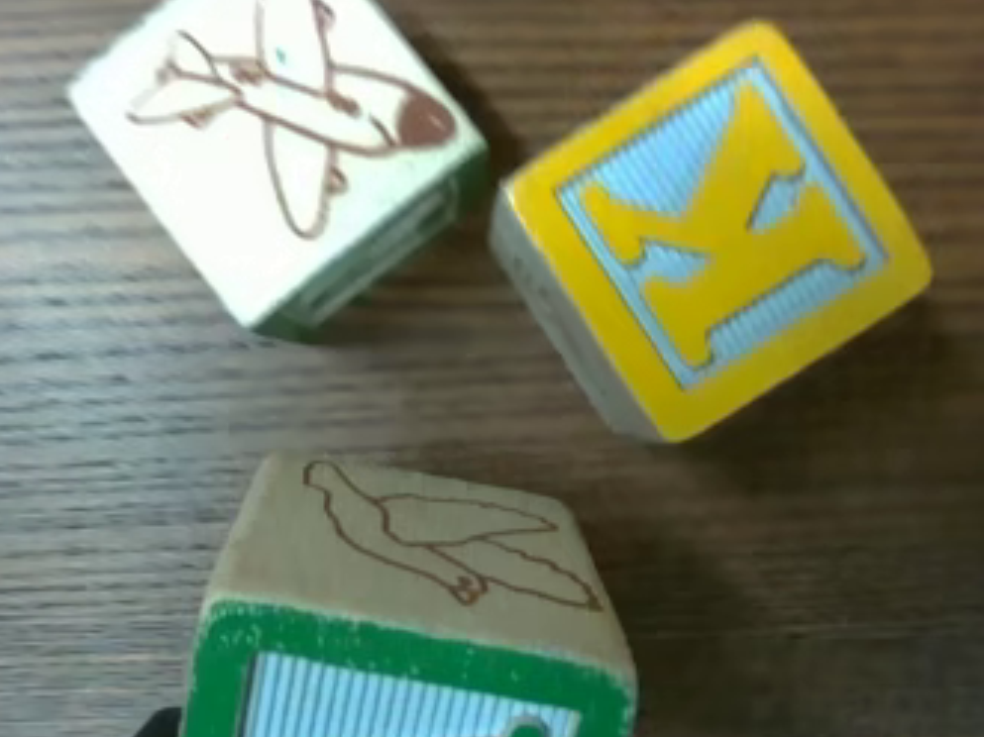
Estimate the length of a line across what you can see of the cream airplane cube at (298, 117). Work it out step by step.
Actual size ≈ 2.9 cm
Endpoints: (164, 225), (399, 37)
Size in pixels = √((399 - 164)² + (225 - 37)²) = 301 px
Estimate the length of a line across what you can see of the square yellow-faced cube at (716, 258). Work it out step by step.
Actual size ≈ 3.0 cm
Endpoints: (616, 109), (793, 373)
Size in pixels = √((793 - 616)² + (373 - 109)²) = 318 px
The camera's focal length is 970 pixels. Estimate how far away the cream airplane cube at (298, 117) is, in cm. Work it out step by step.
Depth = focal length × actual size / size in pixels = 970 × 2.9 / 301 = 9.3 cm
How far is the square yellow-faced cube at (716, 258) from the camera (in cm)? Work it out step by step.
Depth = focal length × actual size / size in pixels = 970 × 3.0 / 318 = 9.2 cm
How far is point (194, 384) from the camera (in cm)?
12.5
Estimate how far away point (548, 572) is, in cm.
8.0
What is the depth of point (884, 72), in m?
0.117
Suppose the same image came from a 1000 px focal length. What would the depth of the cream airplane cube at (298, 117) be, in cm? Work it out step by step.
Depth = focal length × actual size / size in pixels = 1000 × 2.9 / 301 = 9.6 cm
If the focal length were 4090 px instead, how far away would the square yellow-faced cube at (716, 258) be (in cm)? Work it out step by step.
Depth = focal length × actual size / size in pixels = 4090 × 3.0 / 318 = 38.6 cm
